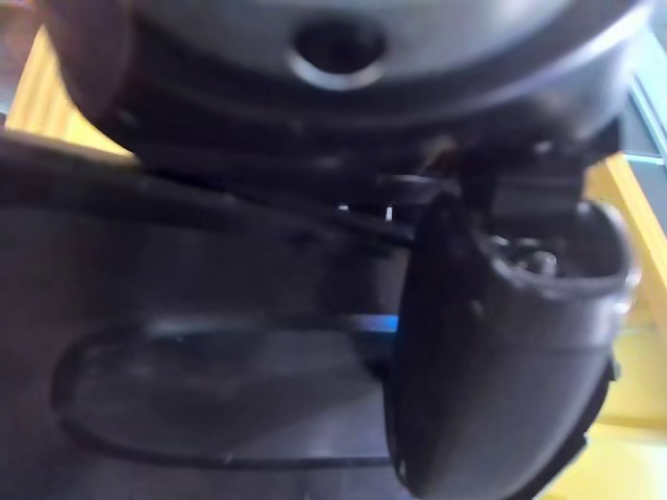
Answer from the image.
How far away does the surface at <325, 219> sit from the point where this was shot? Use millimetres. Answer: around 84 millimetres
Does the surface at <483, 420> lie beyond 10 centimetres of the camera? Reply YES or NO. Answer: NO
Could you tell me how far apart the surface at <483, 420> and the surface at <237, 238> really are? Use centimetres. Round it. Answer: around 7 centimetres
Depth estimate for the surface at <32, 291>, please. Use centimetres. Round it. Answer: around 7 centimetres
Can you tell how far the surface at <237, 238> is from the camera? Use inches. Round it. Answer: around 3 inches
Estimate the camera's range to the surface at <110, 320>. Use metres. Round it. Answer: around 0.08 metres
